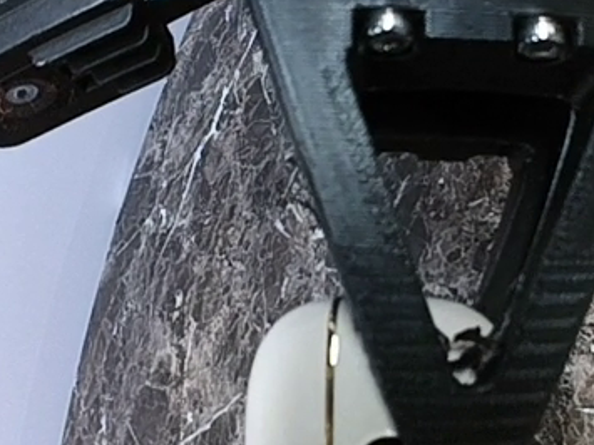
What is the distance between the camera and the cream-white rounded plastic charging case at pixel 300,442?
8.1 centimeters.

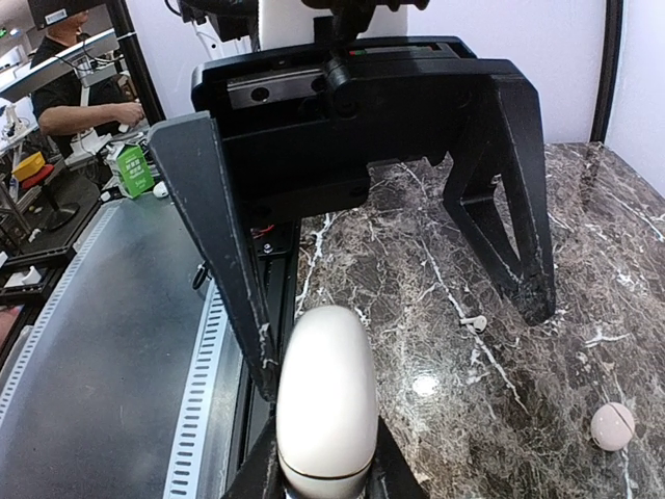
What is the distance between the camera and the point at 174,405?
35.9 centimeters.

